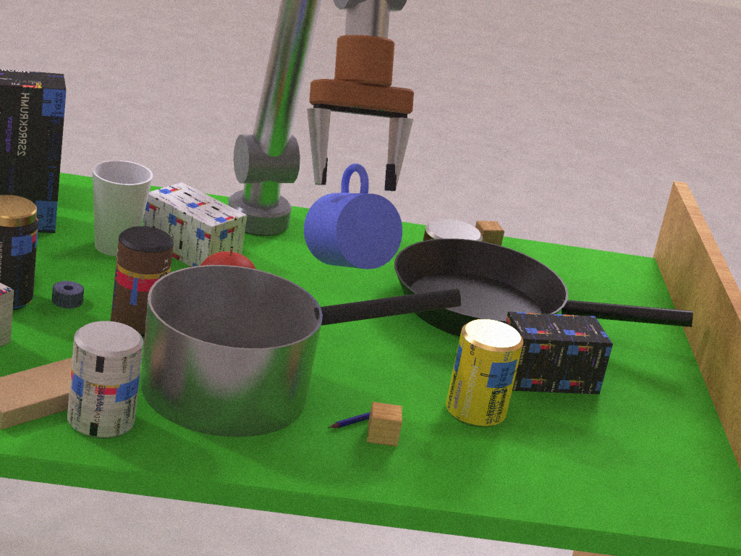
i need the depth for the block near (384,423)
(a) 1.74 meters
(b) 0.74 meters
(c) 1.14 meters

(a)

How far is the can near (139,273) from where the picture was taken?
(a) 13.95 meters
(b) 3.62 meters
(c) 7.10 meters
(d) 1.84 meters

(d)

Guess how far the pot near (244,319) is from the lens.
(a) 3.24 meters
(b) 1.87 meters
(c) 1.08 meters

(b)

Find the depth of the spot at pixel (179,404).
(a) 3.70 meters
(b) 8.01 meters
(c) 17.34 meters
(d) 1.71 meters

(d)

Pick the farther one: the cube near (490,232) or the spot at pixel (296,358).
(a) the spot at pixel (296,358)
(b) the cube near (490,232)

(b)

